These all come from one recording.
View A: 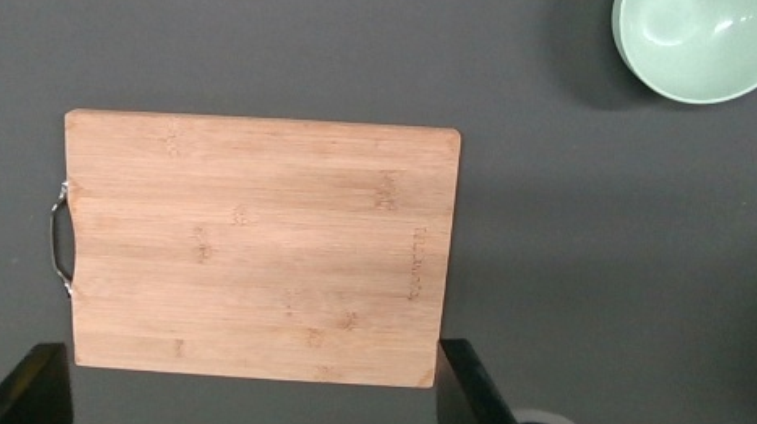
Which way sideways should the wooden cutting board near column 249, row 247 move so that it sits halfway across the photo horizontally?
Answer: Right.
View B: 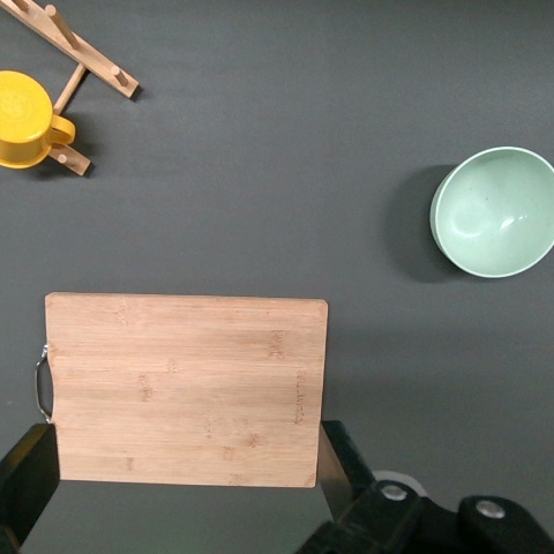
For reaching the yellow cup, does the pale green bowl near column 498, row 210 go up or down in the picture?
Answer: Up.
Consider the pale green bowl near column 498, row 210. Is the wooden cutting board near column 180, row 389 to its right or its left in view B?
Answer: Left.
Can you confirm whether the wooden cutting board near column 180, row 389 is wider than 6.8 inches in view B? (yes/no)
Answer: Yes.
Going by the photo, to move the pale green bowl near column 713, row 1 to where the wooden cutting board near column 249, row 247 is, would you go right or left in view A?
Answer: Left.
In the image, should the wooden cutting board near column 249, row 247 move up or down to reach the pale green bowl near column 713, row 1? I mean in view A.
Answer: Up.
